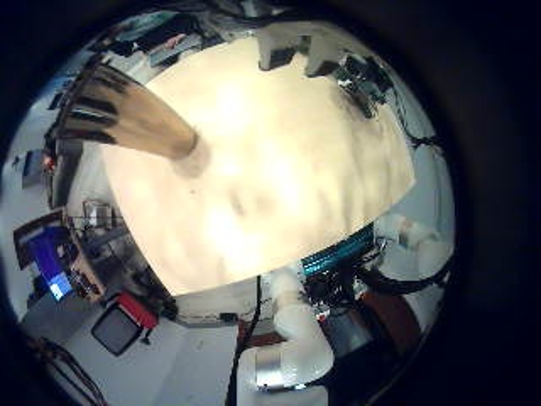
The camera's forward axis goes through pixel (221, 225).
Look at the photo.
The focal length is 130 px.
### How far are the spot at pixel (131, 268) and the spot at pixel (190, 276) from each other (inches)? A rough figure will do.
66

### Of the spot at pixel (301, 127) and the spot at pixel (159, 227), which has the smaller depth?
spot at pixel (301, 127)

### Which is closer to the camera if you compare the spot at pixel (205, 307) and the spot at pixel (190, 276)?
spot at pixel (190, 276)

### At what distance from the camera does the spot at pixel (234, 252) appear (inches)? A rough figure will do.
13

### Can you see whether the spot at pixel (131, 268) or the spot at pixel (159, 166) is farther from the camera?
spot at pixel (131, 268)

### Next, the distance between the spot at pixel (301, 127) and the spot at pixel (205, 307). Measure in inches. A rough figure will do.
70

